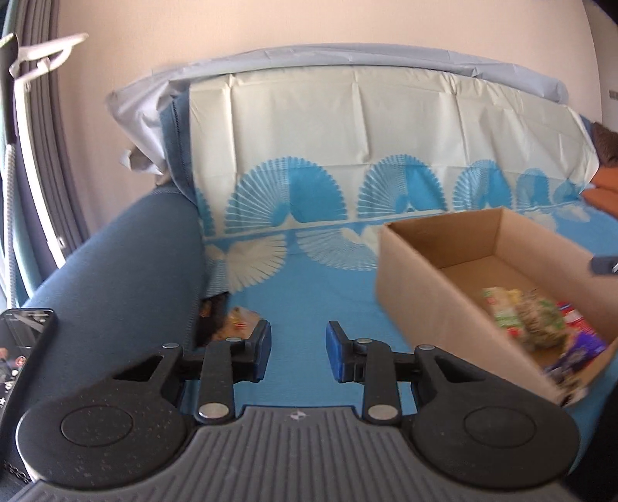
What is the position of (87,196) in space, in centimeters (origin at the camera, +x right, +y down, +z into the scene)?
(-70.2, -20.6, 74.4)

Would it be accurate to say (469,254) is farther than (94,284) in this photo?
Yes

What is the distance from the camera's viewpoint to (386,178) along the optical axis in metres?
0.661

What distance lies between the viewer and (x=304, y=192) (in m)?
0.628

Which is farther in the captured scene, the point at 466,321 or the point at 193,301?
the point at 193,301

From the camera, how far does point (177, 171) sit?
0.577 meters

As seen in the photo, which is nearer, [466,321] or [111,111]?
[466,321]

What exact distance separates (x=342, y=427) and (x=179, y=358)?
59 mm

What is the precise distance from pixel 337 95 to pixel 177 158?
1.319 ft

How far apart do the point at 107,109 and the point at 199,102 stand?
0.275 meters

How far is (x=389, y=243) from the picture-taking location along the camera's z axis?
38.1cm

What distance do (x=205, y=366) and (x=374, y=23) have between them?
3.311ft

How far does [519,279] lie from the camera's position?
40.2 cm

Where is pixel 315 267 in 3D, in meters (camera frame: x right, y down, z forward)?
(0.030, 0.017, 0.560)

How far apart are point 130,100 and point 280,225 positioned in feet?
1.709

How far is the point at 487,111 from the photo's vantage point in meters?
0.667

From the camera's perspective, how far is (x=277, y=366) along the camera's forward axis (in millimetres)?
349

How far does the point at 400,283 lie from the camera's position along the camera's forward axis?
36.5 cm

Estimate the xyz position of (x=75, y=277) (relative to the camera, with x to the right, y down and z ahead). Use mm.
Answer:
(-243, 20, 241)

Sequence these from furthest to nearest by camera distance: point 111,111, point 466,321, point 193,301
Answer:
point 111,111, point 193,301, point 466,321

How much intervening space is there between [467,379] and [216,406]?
71 mm

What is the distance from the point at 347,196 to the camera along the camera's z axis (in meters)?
0.648

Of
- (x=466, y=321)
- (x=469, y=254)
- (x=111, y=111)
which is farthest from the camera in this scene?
(x=111, y=111)
